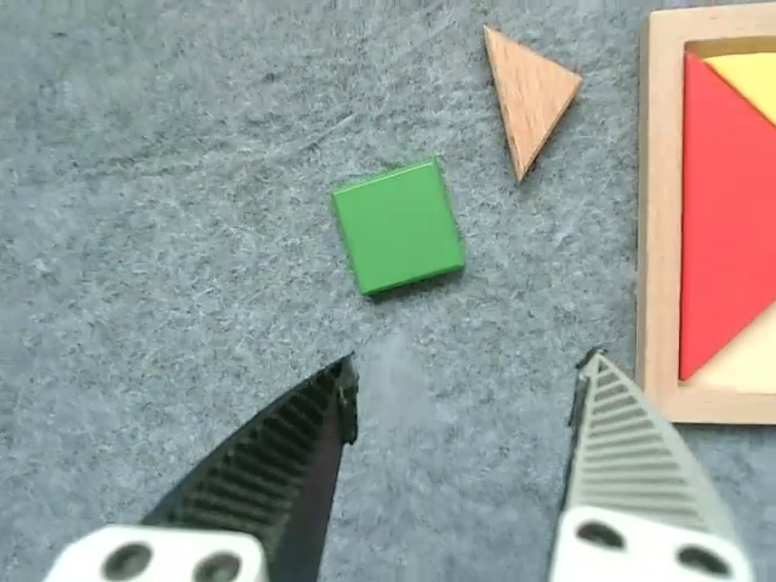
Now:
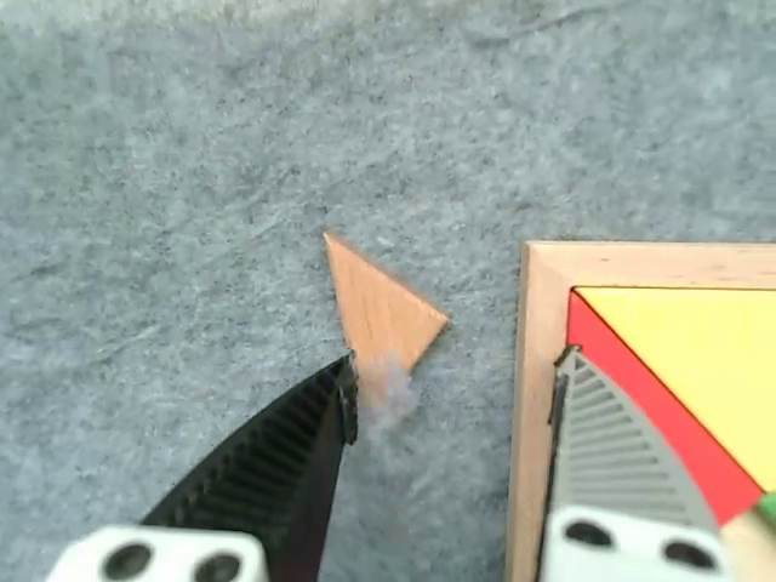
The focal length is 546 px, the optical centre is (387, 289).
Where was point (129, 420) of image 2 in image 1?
[329, 194]
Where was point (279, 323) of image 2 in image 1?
[448, 106]
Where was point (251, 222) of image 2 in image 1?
[429, 26]
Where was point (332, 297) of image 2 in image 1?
[490, 83]
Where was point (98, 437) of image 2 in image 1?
[305, 210]
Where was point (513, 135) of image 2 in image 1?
out of view
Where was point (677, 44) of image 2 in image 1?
out of view
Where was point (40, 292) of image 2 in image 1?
[269, 95]
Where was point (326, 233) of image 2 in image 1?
[487, 30]
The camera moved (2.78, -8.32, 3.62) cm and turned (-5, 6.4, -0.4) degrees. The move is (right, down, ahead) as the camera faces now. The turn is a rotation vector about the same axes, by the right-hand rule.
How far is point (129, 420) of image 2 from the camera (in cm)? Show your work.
Same point in image 1: (329, 194)
Lens distortion: small
Without the rotation = (329, 194) rotated by (5, -6.4, 0.4) degrees = (265, 141)
Parallax in y = 141 - 420 = -279 px
Pixels from centre = 141 - 289 = -148 px
Depth = (focal length * move down - pixels from centre * move ahead) / parallax = (546 * (-8.32) - (-148) * 3.62) / (-279) = (-4542.72 - (-535.76)) / (-279) = -4006.96 / (-279) = 14.4 cm
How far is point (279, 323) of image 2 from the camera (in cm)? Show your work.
Same point in image 1: (448, 106)
Lens distortion: small
Without the rotation = (448, 106) rotated by (5, -6.4, 0.4) degrees = (389, 53)
Parallax in y = 53 - 323 = -270 px
Pixels from centre = 53 - 289 = -236 px
Depth = (focal length * move down - pixels from centre * move ahead) / parallax = (546 * (-8.32) - (-236) * 3.62) / (-270) = (-4542.72 - (-854.32)) / (-270) = -3688.4 / (-270) = 13.7 cm
